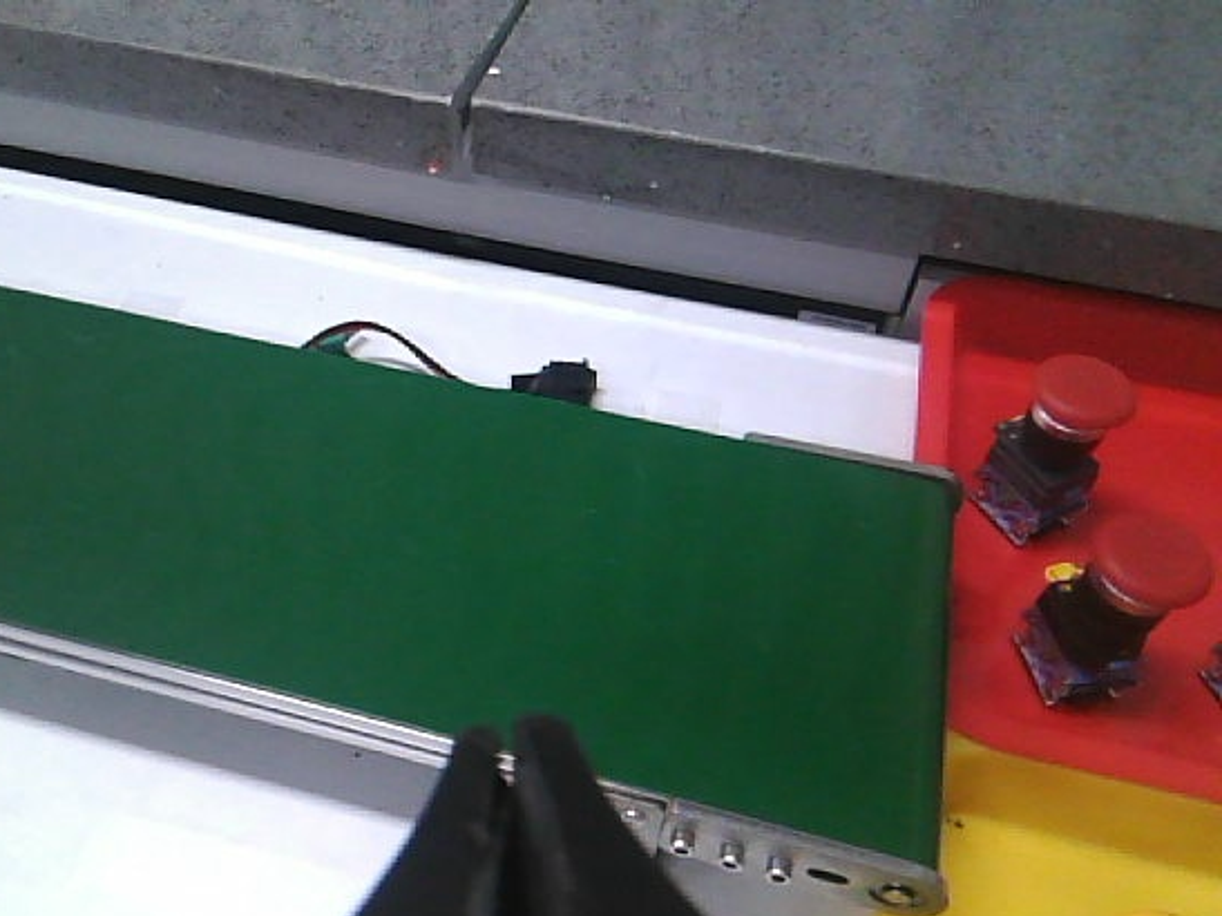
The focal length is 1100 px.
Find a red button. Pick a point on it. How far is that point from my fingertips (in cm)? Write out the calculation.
Where the fingertips would meet: at (528, 812), depth: about 11.7 cm
Red button: at (1080, 389), depth: about 41.4 cm
Ahead = object depth - fingertip depth = 41.4 - 11.7 = 29.7 cm
Right of the fingertips: about 21.3 cm
Down from the fingertips: about -7.7 cm
Total distance = sqrt(ahead^2 + right^2 + down^2) = sqrt(29.7^2 + 21.3^2 + (-7.7)^2) = 37.4 cm
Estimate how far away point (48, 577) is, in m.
0.373
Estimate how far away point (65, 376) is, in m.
0.433
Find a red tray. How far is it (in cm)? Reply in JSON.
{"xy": [990, 329], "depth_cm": 52.8}
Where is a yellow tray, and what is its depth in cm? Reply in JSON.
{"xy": [1055, 850], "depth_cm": 38.0}
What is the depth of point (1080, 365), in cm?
42.1
